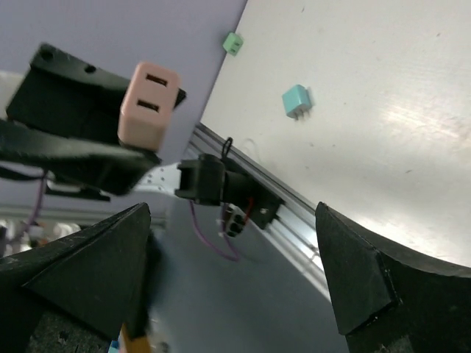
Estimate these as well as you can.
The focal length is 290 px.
my fingertips and the plug seen at (148, 104): how far apart?
[A] 4.9 centimetres
[B] 7.5 centimetres
[B]
